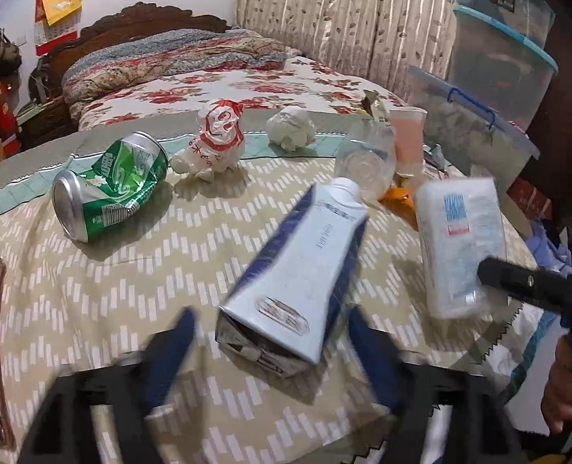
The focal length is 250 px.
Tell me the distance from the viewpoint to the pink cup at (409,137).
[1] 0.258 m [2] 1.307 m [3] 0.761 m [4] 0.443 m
1
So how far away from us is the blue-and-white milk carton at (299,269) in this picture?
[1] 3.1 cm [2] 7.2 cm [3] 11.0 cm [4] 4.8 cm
3
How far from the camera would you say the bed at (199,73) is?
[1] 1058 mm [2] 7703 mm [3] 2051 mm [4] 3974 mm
1
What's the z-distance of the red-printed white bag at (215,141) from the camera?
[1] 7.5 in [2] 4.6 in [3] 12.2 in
1
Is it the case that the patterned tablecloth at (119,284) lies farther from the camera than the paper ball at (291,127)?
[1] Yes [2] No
2
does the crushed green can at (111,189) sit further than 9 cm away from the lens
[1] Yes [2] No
1
